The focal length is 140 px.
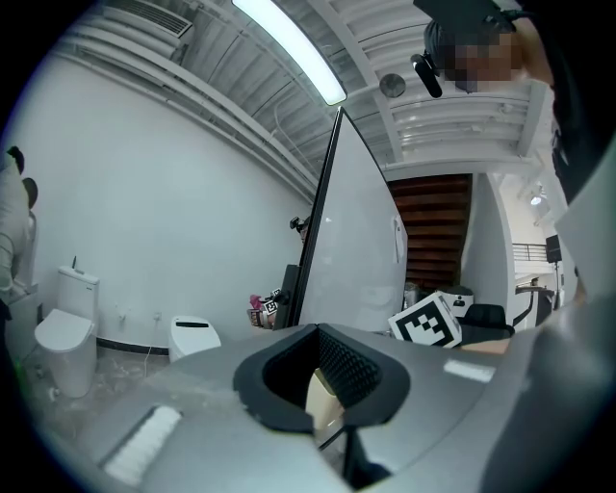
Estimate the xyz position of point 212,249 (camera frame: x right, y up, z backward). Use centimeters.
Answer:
(-105.6, -1.9, -139.4)

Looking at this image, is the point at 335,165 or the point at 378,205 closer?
the point at 335,165

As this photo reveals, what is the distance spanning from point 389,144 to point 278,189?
1.643 m

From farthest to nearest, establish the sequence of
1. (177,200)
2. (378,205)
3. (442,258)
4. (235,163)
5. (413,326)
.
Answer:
(442,258)
(235,163)
(177,200)
(378,205)
(413,326)

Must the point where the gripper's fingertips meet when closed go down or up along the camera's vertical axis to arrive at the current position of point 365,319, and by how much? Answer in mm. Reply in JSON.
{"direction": "down", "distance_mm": 194}

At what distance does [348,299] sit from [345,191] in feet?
0.958

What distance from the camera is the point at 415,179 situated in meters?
1.640

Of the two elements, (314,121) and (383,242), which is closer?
(383,242)

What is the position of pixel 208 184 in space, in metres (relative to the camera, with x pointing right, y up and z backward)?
(-1.146, 0.719, -1.363)

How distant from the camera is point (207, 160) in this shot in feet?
4.372

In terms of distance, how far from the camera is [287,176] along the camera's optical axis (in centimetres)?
202.1

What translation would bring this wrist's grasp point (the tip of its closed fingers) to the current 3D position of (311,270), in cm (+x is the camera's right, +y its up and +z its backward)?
(-0.6, 1.2, -16.0)

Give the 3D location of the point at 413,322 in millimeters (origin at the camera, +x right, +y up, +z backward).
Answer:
(117, -84, -134)

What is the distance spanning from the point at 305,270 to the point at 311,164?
2245 mm

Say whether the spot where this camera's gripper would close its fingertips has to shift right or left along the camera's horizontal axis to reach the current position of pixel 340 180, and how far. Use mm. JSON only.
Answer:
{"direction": "right", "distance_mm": 69}

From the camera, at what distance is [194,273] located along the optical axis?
4.063 feet

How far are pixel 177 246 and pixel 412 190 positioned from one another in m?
2.910

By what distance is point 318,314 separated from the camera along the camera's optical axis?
0.282 meters

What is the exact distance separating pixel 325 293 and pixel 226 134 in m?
2.060

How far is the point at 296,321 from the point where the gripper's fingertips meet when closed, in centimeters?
15.6

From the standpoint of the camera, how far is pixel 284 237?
2.126 metres

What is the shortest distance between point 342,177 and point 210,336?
1467 mm

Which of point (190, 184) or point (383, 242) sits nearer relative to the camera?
point (383, 242)

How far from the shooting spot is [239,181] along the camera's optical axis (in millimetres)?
1643

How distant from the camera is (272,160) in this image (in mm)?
1800

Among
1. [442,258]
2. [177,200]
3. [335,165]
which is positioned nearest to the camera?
[335,165]

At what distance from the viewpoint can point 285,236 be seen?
2.144 metres
